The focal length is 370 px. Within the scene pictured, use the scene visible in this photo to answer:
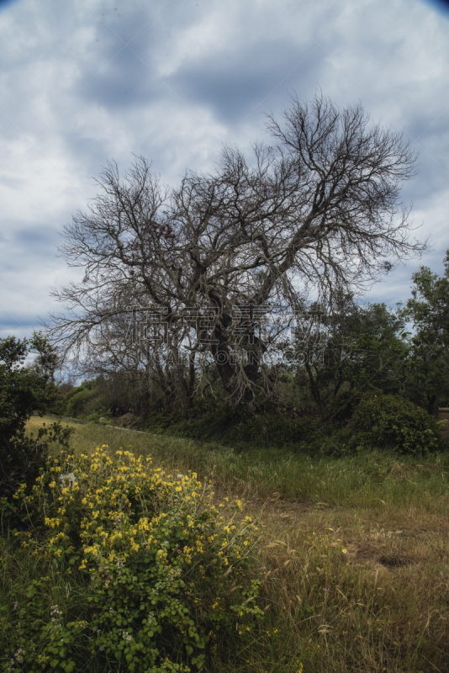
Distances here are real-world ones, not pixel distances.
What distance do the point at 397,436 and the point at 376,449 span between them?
0.55 m

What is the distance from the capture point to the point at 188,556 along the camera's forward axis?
8.57 ft

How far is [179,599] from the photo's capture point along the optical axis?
250cm

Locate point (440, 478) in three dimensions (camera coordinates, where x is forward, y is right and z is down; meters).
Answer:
(6.32, 3.65, 2.40)

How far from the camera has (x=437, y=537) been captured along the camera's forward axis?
405 centimetres

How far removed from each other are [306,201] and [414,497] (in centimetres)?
788

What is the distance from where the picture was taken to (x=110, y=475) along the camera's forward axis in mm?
3924

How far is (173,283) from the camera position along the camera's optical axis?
10.2 m

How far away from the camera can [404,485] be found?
5918 millimetres

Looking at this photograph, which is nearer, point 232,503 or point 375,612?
point 375,612

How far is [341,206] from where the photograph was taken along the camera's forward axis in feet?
34.1

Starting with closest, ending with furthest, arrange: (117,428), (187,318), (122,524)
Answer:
(122,524) → (187,318) → (117,428)

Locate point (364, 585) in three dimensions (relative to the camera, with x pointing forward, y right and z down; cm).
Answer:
(294, 110, 195)

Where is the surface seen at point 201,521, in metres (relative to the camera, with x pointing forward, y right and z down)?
(2.92, -0.18, 1.44)

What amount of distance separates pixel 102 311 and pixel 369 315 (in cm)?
957

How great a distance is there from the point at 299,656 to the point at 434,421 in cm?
726

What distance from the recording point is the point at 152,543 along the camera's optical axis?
2684mm

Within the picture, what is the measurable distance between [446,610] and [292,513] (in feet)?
7.96

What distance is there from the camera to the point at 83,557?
2965 millimetres

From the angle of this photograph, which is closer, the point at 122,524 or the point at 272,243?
the point at 122,524

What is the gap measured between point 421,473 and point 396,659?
16.3 ft

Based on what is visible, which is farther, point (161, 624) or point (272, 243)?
point (272, 243)

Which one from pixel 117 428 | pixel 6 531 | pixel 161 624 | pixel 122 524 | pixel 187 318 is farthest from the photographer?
pixel 117 428
